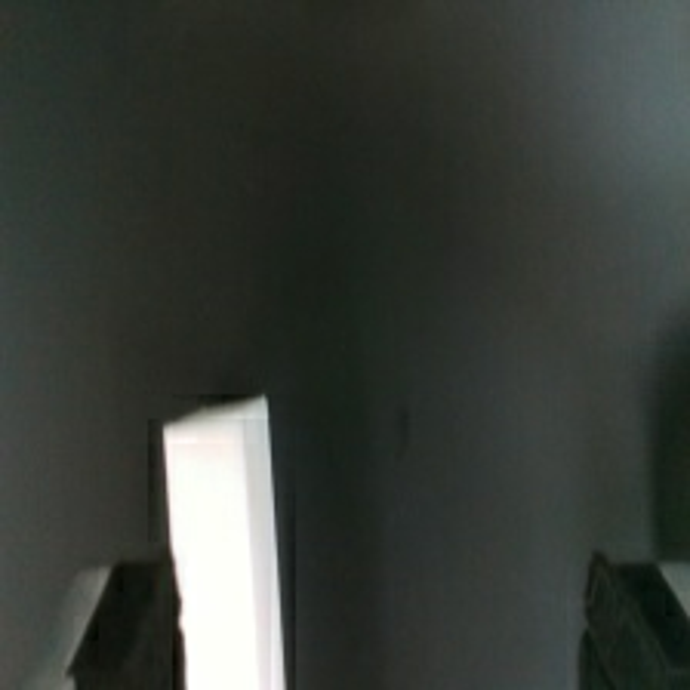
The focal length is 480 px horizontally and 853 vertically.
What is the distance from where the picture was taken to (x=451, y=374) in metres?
0.153

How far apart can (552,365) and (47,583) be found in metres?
0.167

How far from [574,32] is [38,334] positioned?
0.587ft

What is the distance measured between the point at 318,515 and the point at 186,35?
0.096 meters

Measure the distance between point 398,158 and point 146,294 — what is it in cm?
8.5

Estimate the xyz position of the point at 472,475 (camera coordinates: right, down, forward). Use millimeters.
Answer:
(38, 24, 152)

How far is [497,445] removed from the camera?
0.152m

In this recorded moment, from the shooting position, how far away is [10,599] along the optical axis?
0.159m

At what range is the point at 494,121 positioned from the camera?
0.502 ft

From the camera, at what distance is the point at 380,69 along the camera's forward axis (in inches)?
6.07

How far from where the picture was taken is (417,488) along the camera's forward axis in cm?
15.3

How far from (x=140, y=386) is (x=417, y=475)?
0.297ft

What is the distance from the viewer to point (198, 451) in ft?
0.457

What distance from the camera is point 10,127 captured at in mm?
159

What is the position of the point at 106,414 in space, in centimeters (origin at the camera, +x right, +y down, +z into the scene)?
(-7.9, 1.4, 15.8)

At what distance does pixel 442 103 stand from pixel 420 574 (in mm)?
84

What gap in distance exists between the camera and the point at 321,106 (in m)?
0.155

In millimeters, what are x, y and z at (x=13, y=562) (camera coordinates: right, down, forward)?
(-110, 41, 159)
